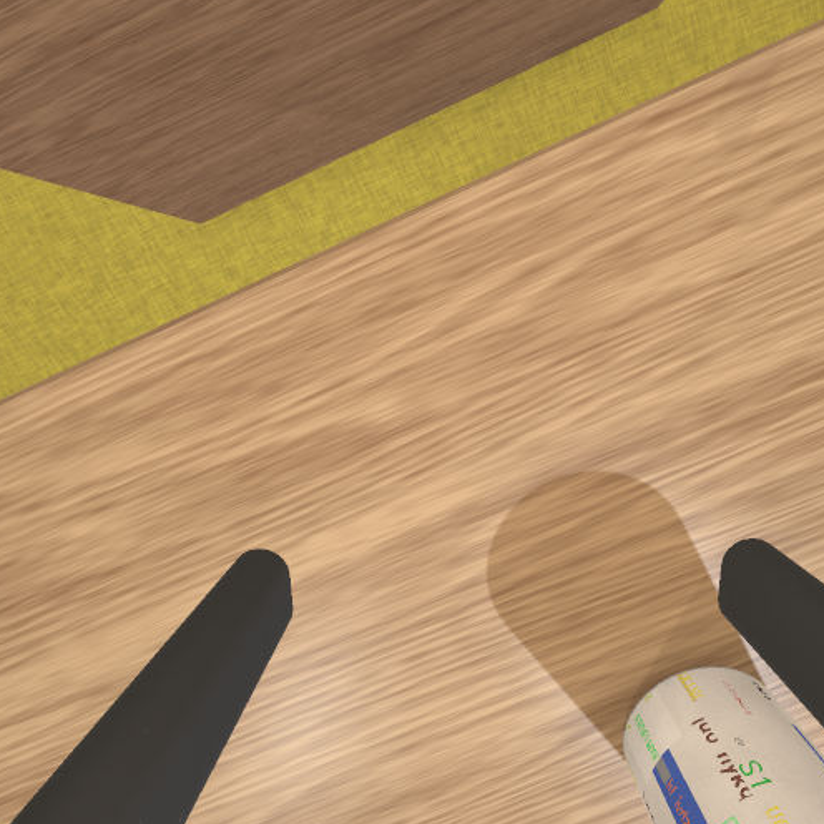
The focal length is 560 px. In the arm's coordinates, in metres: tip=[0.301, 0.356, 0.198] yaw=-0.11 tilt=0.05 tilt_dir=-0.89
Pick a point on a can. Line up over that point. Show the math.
Can: at (751, 794)
Spot straight below the gripper: (469, 441)
Offset right in the picture ≈ 0.092 m
Offset up in the picture ≈ -0.111 m
Picture right, in the arm's axes = (cos(yaw), sin(yaw)) = (cos(-0.11), sin(-0.11)) = (0.994, -0.110)
Picture up, in the arm's axes = (-sin(yaw), cos(yaw)) = (0.110, 0.994)
Move = offset right · picture right + offset up · picture up = 0.092 · (0.994, -0.110) + (-0.111) · (0.110, 0.994) = (0.079, -0.120) m
Goal = tip + move = (0.301, 0.356) + (0.079, -0.120) = (0.380, 0.236) m
Length of the move = √(0.079² + (-0.120)²) = 0.144 m
Lined up already (within 0.02 m)? 0.144 ≥ 0.02, so no
